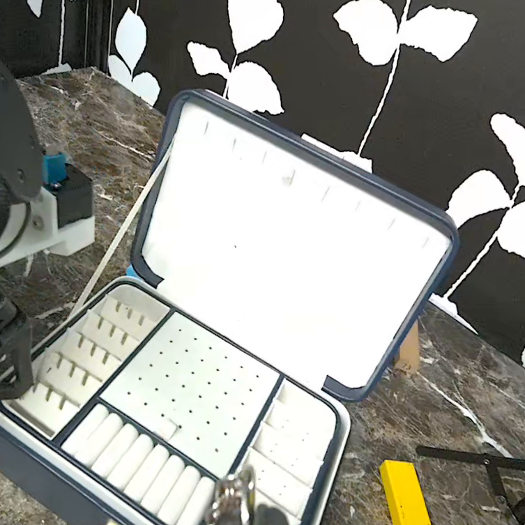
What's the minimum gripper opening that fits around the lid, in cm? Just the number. 17
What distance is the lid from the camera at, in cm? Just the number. 38
